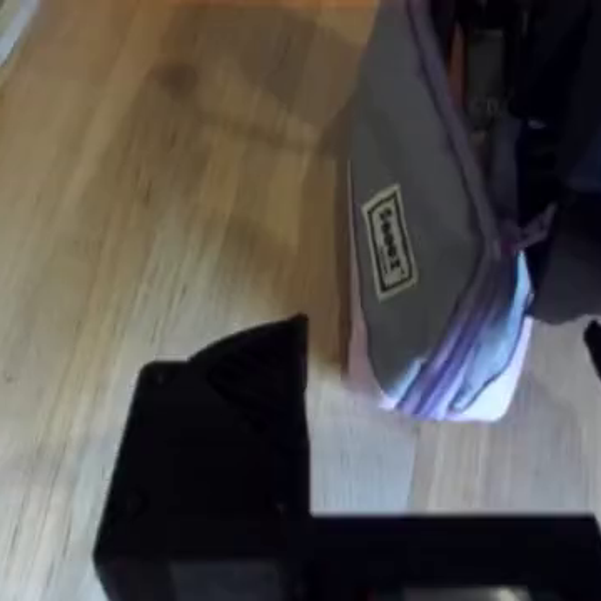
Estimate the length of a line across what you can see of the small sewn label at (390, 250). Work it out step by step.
Actual size ≈ 4.3 cm
Endpoints: (381, 191), (398, 293)
Apparent size = sqrt((398 - 381)^2 + (293 - 191)^2) = 103 px
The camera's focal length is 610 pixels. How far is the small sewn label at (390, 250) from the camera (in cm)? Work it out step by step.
Distance = focal length * actual size / apparent size = 610 * 4.3 / 103 = 25.5 cm
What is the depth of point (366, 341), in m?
0.274
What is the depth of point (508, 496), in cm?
26.7
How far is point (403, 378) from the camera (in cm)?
24.0
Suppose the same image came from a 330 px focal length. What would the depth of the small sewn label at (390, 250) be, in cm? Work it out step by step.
Distance = focal length * actual size / apparent size = 330 * 4.3 / 103 = 13.8 cm
